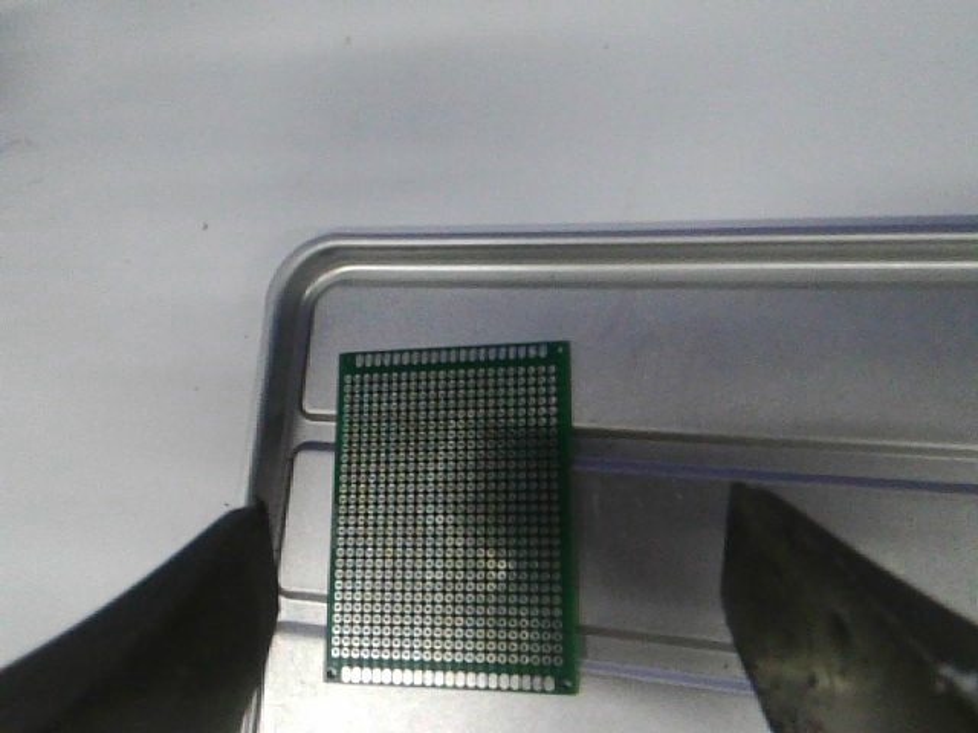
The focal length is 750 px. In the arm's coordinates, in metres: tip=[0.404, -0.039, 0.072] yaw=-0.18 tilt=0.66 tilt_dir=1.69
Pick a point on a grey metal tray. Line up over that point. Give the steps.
Grey metal tray: at (799, 362)
Spot straight below the gripper: (562, 553)
Error right in the image ≈ 0.056 m
Error up in the image ≈ 0.042 m
Image right, in the arm's axes = (cos(yaw), sin(yaw)) = (cos(-0.18), sin(-0.18)) = (0.984, -0.179)
Image up, in the arm's axes = (-sin(yaw), cos(yaw)) = (0.179, 0.984)
Move = error right · image right + error up · image up = 0.056 · (0.984, -0.179) + 0.042 · (0.179, 0.984) = (0.063, 0.031) m
Target = tip + move = (0.404, -0.039) + (0.063, 0.031) = (0.467, -0.008) m
Distance to move = √(0.063² + 0.031²) = 0.070 m
Already lined up (within 0.02 m)? 0.070 ≥ 0.02, so no
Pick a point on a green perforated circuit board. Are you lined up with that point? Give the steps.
Green perforated circuit board: at (453, 594)
Spot straight below the gripper: (562, 553)
Error right in the image ≈ -0.027 m
Error up in the image ≈ -0.009 m
Image right, in the arm's axes = (cos(yaw), sin(yaw)) = (cos(-0.18), sin(-0.18)) = (0.984, -0.179)
Image up, in the arm's axes = (-sin(yaw), cos(yaw)) = (0.179, 0.984)
Move = error right · image right + error up · image up = -0.027 · (0.984, -0.179) + (-0.009) · (0.179, 0.984) = (-0.028, -0.004) m
Target = tip + move = (0.404, -0.039) + (-0.028, -0.004) = (0.376, -0.043) m
Distance to move = √((-0.028)² + (-0.004)²) = 0.028 m
Lined up (within 0.02 m)? 0.028 ≥ 0.02, so no
